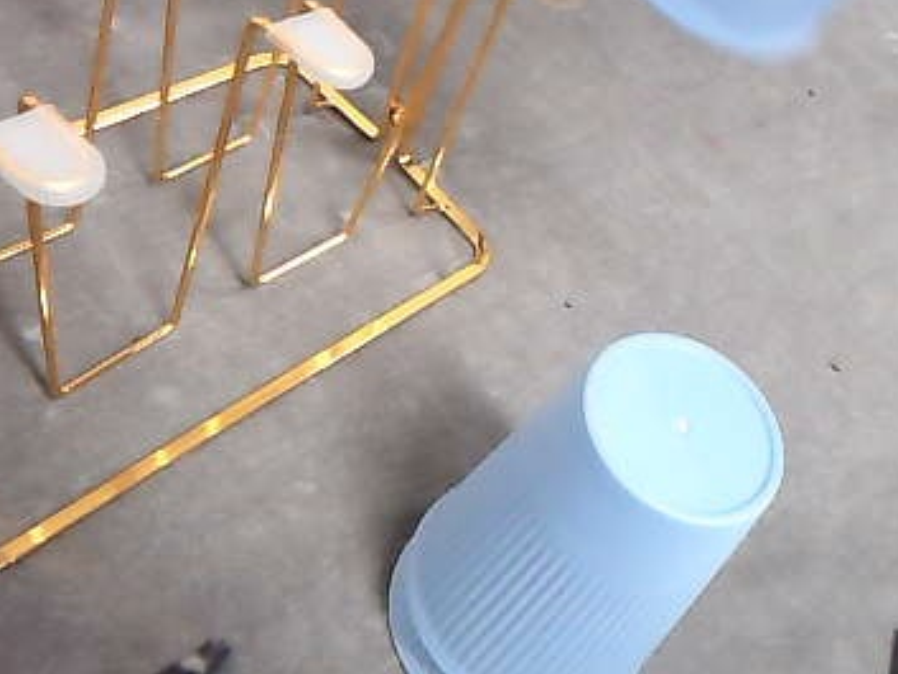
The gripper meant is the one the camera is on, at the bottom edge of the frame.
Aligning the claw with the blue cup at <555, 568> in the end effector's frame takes 0.4 cm left and 7.7 cm down.
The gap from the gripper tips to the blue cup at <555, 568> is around 17.8 cm.
